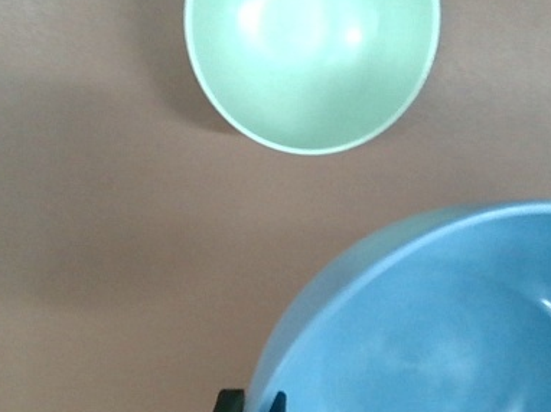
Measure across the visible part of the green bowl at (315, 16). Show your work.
Physical size ≈ 13.7 cm
Edges: (185, 17), (439, 17)
Size in the image = 439 - 185 = 254 px
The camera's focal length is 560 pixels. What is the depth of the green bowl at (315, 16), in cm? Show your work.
Distance = focal length × physical size / size in the image = 560 × 13.7 / 254 = 30.2 cm
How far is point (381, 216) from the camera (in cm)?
39.2
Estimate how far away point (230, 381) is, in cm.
41.1
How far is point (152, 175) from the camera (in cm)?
35.0
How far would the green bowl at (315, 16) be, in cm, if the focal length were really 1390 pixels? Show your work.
Distance = focal length × physical size / size in the image = 1390 × 13.7 / 254 = 75.0 cm
